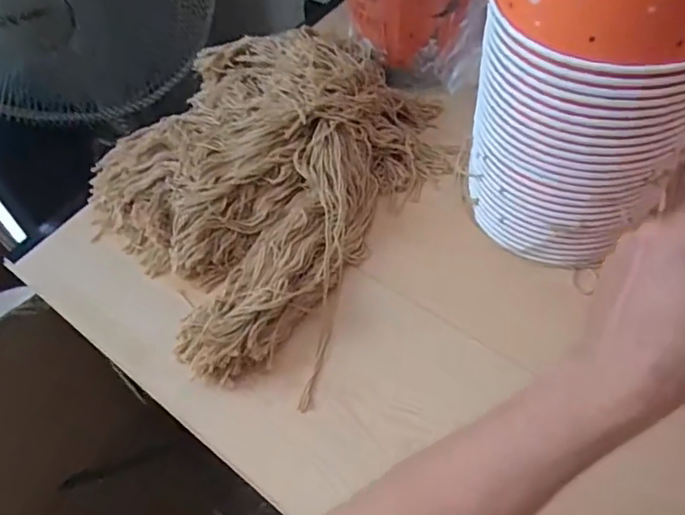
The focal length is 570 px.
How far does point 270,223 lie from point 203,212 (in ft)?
0.203

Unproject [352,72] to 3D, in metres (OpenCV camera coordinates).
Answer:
(0.010, -0.183, 0.560)

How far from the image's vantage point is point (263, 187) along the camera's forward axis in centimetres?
53.6

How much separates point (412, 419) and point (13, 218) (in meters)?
1.026

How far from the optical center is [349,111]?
0.551 metres

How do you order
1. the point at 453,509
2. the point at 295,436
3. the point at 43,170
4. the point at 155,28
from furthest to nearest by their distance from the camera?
1. the point at 43,170
2. the point at 155,28
3. the point at 295,436
4. the point at 453,509

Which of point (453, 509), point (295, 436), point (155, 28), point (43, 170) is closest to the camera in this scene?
point (453, 509)

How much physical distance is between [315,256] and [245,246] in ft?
0.232

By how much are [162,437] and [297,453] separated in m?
0.453

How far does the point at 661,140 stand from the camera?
1.369 ft

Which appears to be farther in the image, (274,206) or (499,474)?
(274,206)

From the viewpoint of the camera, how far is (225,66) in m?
0.648

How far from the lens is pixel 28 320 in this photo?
22.38 inches

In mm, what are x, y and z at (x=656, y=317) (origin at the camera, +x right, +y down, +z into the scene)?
(153, 29, 276)

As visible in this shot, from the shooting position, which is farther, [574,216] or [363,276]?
[363,276]

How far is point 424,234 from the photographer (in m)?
0.544

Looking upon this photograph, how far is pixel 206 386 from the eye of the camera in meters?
0.458

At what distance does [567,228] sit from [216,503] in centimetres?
69.8

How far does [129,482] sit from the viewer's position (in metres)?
0.787

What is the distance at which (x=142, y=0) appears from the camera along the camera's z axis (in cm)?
76.8

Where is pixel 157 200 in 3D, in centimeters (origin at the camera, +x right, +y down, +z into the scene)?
(-17.9, -5.5, 54.8)

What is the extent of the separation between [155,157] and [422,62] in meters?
0.305

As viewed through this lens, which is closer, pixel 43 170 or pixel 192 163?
pixel 192 163
